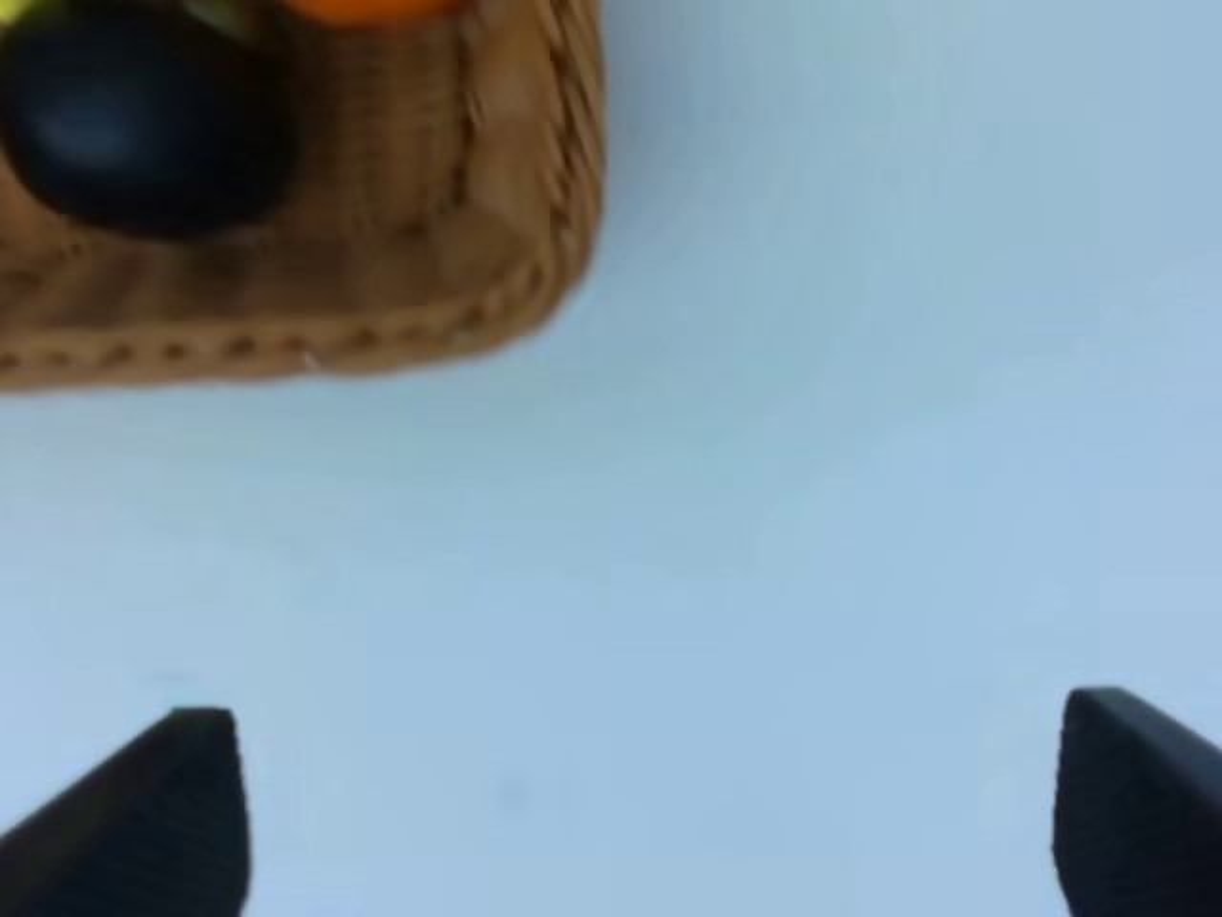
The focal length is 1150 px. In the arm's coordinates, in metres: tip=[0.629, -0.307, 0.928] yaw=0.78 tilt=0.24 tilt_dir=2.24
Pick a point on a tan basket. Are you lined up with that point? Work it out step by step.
Tan basket: at (464, 180)
Going straight down, the gripper lands at: (601, 456)
Error right in the picture ≈ -0.036 m
Error up in the picture ≈ 0.076 m
Picture right, in the arm's axes = (cos(yaw), sin(yaw)) = (cos(0.78), sin(0.78)) = (0.711, 0.703)
Picture up, in the arm's axes = (-sin(yaw), cos(yaw)) = (-0.703, 0.711)
Move = error right × picture right + error up × picture up = -0.036 × (0.711, 0.703) + 0.076 × (-0.703, 0.711) = (-0.079, 0.029) m
Goal = tip + move = (0.629, -0.307) + (-0.079, 0.029) = (0.550, -0.278) m
Distance to move = √((-0.079)² + 0.029²) = 0.084 m
Lined up (within 0.02 m)? 0.084 ≥ 0.02, so no
